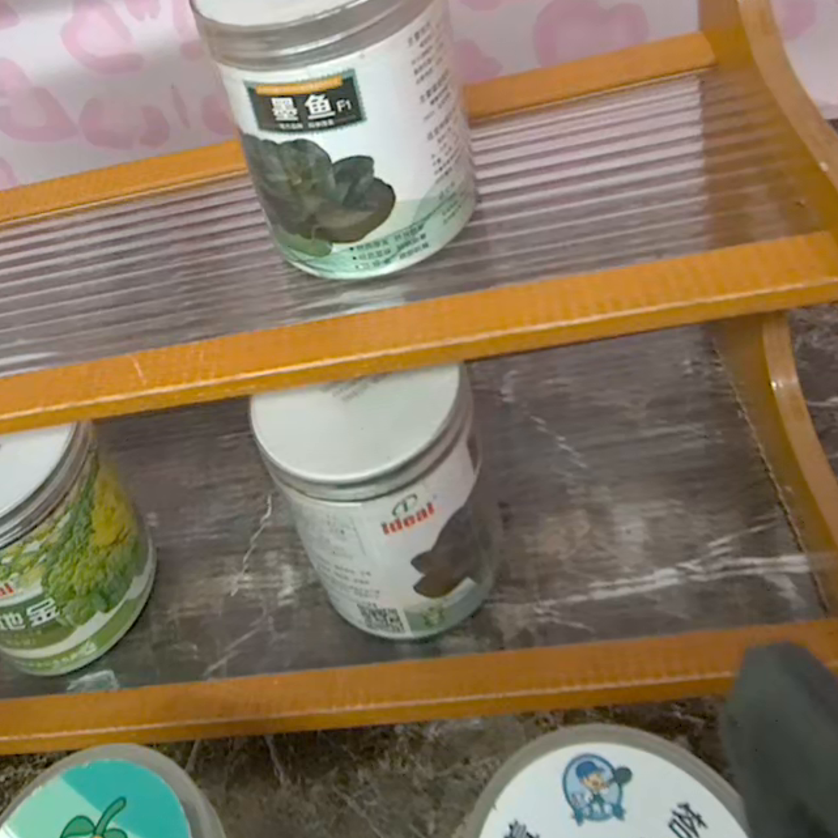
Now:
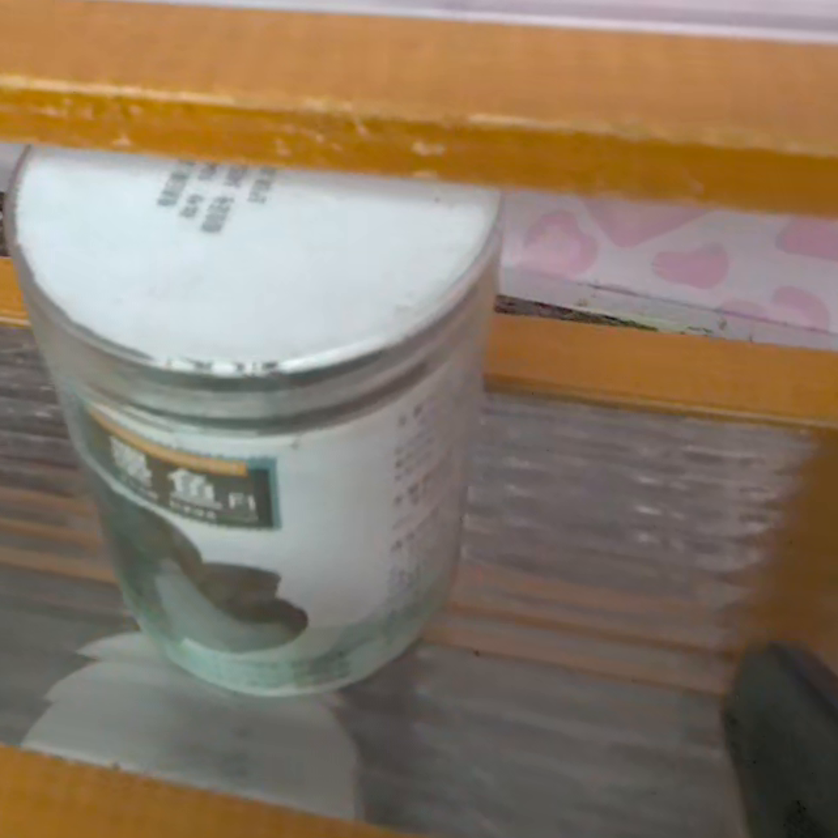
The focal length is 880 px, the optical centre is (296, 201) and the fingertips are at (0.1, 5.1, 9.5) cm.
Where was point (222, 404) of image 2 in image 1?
[323, 41]
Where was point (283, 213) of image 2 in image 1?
out of view
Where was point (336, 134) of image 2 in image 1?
out of view
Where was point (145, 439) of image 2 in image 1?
[287, 84]
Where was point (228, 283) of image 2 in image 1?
out of view
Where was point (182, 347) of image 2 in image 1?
[296, 15]
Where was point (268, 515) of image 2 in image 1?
[358, 111]
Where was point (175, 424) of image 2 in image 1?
[302, 62]
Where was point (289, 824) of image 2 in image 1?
[415, 304]
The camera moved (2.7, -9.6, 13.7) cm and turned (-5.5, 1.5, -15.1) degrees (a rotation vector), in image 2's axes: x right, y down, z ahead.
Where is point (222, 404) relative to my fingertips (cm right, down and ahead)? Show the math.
Same point in image 1: (323, 41)
Lens distortion: small, but non-square pixels can throw off triangulation
Depth by eye ≈ 12.7 cm
Right of the camera ≈ -1.1 cm
Down from the camera ≈ 2.7 cm
Offset = (right, down, depth) − fingertips = (-1.1, 2.7, 12.7) − (0.1, 5.1, 9.5) = (-1.2, -2.4, 3.2) cm
Would the fingertips close on that exact spot? no
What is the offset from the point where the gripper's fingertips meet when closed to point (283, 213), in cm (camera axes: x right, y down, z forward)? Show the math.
Same point in image 1: out of view, so can't triangulate
Depth by eye ≈ 14.5 cm
Right of the camera = (x − centre x) × depth / focal length = (283 − 296) × 14.5 / 880 = -0.2 cm
Down from the camera = (y − centre y) × depth / focal length = (213 − 201) × 14.5 / 880 = 0.2 cm
Offset = (right, down, depth) − fingertips = (-0.2, 0.2, 14.5) − (0.1, 5.1, 9.5) = (-0.3, -4.9, 5.0) cm
Would the fingertips close on that exact spot? no
